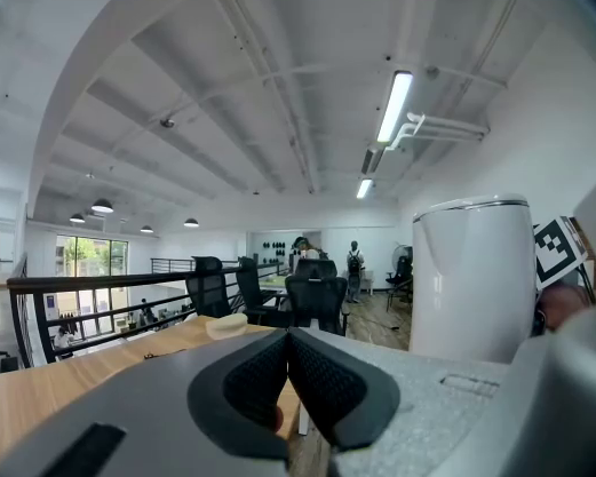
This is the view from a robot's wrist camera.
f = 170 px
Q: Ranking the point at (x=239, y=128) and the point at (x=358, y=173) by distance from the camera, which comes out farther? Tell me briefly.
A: The point at (x=358, y=173), I'd say.
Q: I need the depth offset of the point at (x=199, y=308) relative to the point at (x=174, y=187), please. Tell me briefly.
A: About -11.6 feet.
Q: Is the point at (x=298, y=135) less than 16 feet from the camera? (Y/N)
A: Y
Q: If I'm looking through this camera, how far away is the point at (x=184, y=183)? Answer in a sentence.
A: The point at (x=184, y=183) sits about 15.7 feet away.
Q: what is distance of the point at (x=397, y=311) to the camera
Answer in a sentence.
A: The point at (x=397, y=311) sits about 10.6 feet away.
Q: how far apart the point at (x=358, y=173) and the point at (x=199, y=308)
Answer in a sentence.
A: My estimate is 15.8 feet.
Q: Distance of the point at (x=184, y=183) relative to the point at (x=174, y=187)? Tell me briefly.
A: About 1.2 feet apart.
